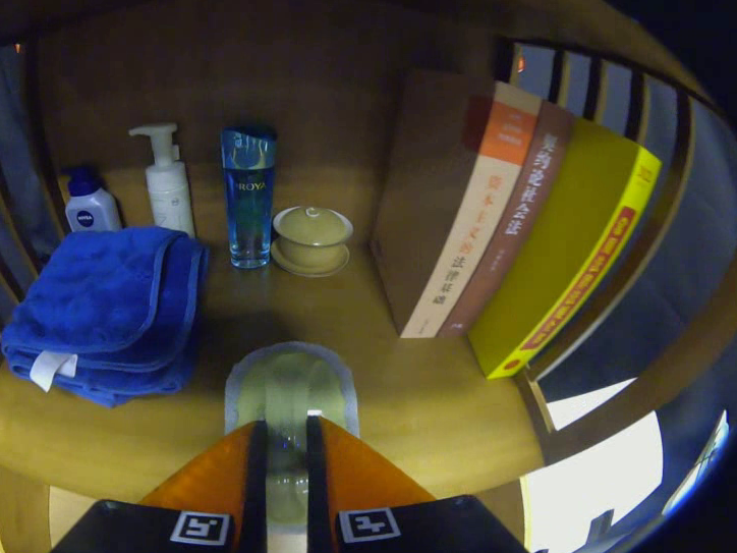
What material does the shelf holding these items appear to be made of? Wood
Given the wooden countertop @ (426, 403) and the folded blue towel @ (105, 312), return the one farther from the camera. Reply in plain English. It's the wooden countertop.
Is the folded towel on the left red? No, it's blue.
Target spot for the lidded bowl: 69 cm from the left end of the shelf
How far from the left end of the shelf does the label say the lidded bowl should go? The label says it should go 69 cm from the left end of the shelf.
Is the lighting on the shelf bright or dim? Dim
